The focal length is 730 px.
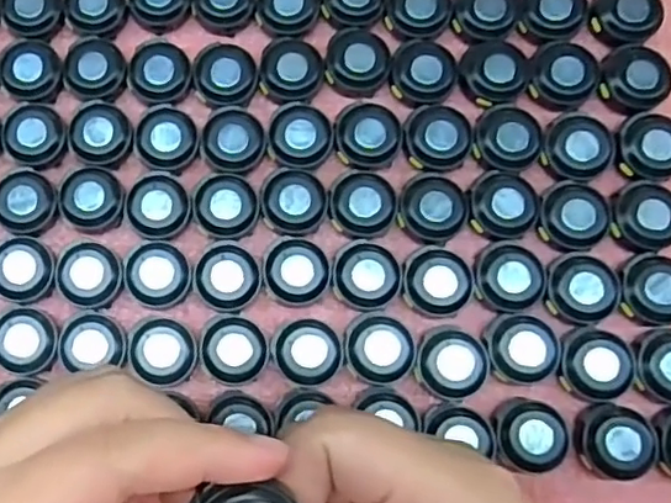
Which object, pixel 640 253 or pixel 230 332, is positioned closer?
pixel 230 332

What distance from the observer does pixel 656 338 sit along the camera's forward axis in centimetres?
33.4

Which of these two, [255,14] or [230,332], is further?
[255,14]

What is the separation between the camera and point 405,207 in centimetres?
33.2

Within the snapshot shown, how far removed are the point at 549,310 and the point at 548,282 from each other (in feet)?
0.039

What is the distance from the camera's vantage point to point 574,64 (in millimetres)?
350

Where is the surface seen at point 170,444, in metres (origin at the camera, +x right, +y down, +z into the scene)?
(-0.038, 0.044, 0.162)

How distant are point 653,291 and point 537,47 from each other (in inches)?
4.69

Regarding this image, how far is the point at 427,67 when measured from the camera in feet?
1.120

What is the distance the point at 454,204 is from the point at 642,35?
11.9 centimetres

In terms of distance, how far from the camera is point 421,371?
0.321 metres

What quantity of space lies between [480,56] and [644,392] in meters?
0.161

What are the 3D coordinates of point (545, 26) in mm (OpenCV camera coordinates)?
(93, -103, 354)

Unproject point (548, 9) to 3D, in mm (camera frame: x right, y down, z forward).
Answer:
(94, -111, 356)

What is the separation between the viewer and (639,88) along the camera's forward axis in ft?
1.156

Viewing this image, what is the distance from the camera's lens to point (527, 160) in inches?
13.52

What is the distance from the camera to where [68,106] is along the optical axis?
1.083ft

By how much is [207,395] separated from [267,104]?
13.7 cm

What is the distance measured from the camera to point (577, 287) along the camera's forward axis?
0.331 meters

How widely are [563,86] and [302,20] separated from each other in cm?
12.0
